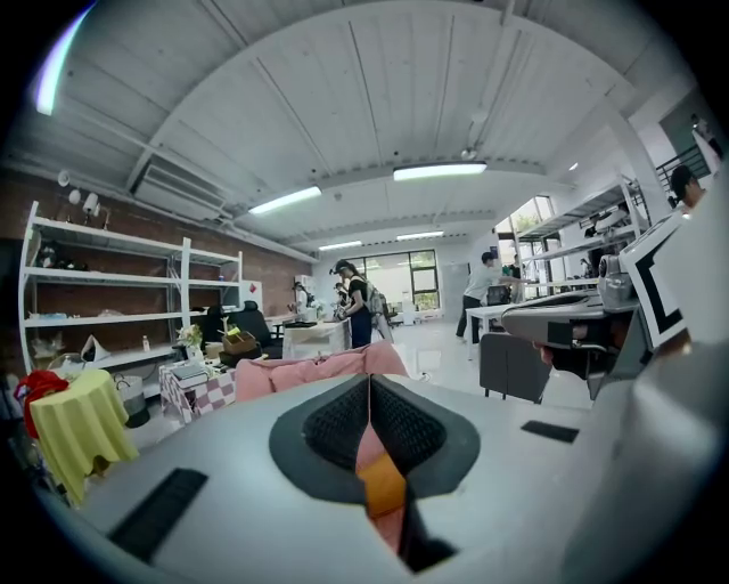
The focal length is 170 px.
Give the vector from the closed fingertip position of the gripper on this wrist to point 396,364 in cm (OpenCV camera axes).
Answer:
(11.0, 25.4, 53.4)

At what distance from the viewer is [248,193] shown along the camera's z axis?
7.653 feet

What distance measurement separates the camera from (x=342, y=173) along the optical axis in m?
2.281

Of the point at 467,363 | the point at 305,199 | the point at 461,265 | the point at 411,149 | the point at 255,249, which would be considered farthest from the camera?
the point at 461,265

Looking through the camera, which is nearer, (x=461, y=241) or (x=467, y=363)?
(x=467, y=363)

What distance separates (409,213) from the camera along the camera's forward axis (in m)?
3.834

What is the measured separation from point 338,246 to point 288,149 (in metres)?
3.155

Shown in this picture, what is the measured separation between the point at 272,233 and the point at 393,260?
133.63 inches

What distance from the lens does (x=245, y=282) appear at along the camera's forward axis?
274.1cm

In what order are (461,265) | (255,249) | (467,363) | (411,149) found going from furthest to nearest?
(461,265) > (255,249) > (467,363) > (411,149)

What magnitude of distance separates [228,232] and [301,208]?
1.524 m

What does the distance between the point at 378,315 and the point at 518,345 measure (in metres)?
1.560

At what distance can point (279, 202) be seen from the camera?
2.200m

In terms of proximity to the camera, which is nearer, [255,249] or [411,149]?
[411,149]

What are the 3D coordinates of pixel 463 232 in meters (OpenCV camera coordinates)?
(2.757, -1.595, 4.461)

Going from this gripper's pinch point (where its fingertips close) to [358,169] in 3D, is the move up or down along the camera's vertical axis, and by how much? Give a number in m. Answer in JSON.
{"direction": "up", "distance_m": 1.789}

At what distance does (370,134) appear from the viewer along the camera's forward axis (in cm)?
160.7

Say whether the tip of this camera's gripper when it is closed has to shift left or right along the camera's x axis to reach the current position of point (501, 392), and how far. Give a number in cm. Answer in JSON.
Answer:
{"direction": "right", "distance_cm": 78.4}

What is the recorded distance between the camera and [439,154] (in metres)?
1.930

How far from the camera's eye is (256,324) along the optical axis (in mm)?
2214

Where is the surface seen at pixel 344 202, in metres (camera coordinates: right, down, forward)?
(-0.450, -1.675, 3.167)

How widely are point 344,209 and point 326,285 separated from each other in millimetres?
2400

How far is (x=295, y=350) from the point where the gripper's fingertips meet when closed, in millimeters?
1967

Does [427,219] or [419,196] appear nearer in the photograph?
[419,196]

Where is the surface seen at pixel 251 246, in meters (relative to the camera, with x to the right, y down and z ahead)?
(-2.718, -0.946, 3.519)

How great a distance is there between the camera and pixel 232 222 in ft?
8.720

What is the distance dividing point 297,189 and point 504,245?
5533 mm
